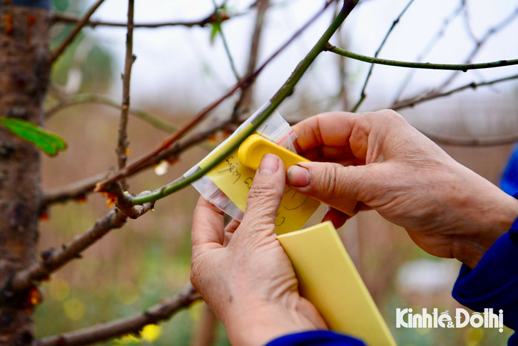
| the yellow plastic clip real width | 2.1 cm |
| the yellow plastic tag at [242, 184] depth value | 32.6 cm |
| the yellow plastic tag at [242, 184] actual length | 7.9 cm |
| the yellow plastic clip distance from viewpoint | 32.1 cm |
